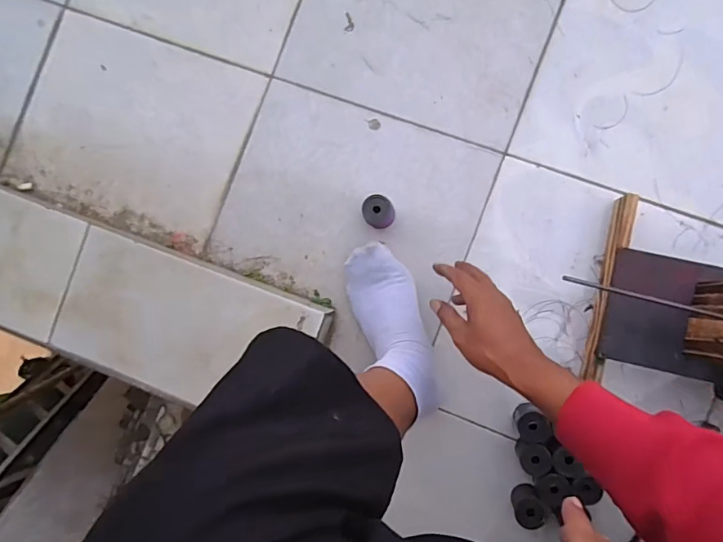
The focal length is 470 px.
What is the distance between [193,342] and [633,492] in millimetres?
608

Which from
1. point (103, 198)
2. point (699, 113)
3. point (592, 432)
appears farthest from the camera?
point (103, 198)

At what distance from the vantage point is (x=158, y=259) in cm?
73.4

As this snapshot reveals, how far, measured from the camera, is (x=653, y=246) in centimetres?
63.8

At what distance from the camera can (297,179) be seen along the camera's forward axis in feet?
2.476

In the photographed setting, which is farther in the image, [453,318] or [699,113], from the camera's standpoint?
[699,113]

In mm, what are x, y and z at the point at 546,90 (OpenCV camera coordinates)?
(281, -275, 683)

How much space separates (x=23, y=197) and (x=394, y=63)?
0.642 m

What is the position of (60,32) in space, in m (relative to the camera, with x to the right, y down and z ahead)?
(-0.507, -0.407, 0.841)

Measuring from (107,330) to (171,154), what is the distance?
0.297 metres

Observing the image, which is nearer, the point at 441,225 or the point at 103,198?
the point at 441,225

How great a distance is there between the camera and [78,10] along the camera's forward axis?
836mm

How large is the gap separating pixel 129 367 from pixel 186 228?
0.765 ft

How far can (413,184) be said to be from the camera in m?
0.723

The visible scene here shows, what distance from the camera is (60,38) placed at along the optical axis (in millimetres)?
839

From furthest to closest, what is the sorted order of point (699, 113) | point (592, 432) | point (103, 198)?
point (103, 198), point (699, 113), point (592, 432)

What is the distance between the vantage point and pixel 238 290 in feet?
2.332

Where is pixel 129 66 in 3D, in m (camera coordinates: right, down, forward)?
(-0.383, -0.342, 0.814)

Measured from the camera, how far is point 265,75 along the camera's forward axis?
772 millimetres

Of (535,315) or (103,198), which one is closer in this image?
(535,315)

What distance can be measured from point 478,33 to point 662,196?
37.4 cm

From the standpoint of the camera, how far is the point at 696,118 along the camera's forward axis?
25.34 inches

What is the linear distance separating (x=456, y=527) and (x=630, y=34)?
770 mm
